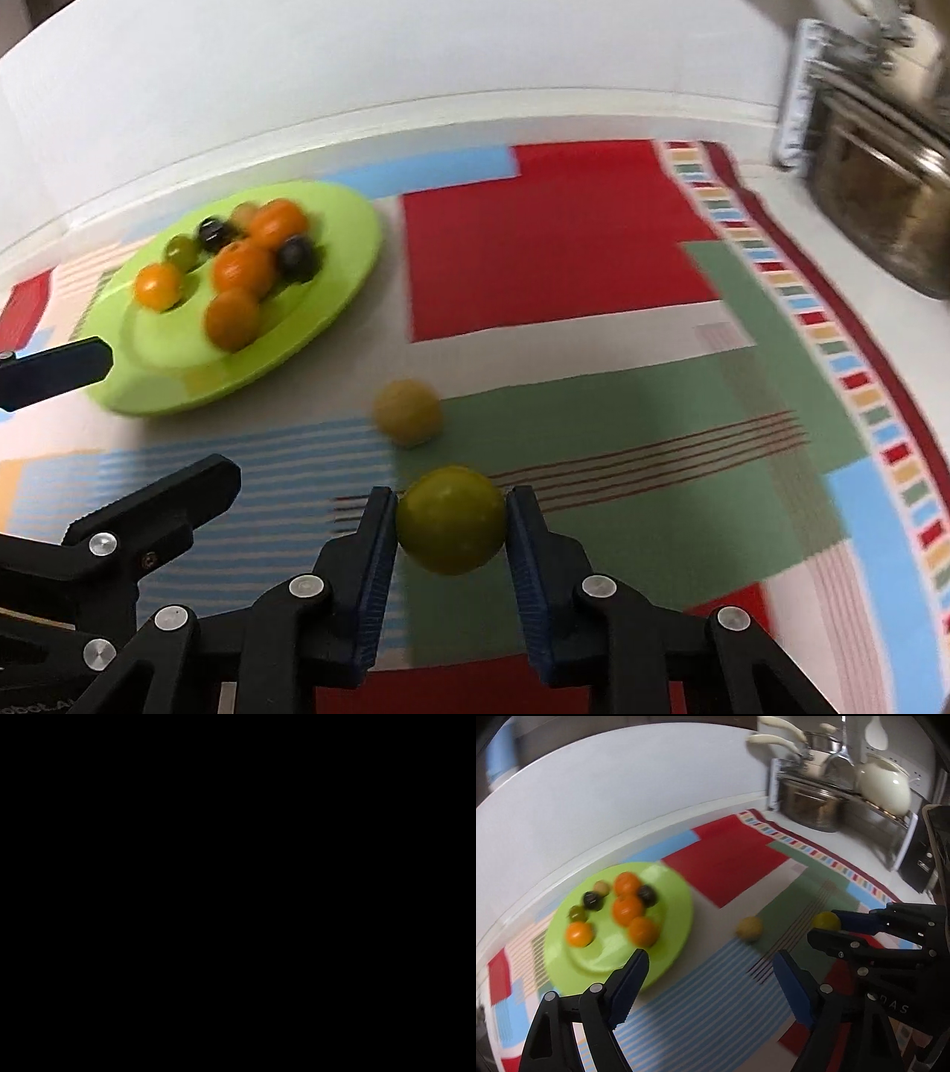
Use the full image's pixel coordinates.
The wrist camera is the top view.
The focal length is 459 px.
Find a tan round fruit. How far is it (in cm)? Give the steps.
Position in the image: (407, 412)
Endpoints: (374, 425), (440, 399)
Apparent size = sqrt((440 - 374)**2 + (425 - 399)**2) = 71 px
True size ~ 2.8 cm
Distance = focal length * true size / apparent size = 459 * 2.8 / 71 = 18.1 cm
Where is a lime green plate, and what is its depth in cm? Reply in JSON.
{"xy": [339, 290], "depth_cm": 22.7}
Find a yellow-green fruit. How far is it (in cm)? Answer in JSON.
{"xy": [452, 518], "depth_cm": 10.5}
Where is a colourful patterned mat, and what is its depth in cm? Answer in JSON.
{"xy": [556, 252], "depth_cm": 25.8}
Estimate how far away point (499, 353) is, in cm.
21.3
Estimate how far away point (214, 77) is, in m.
0.258
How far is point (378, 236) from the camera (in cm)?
25.0
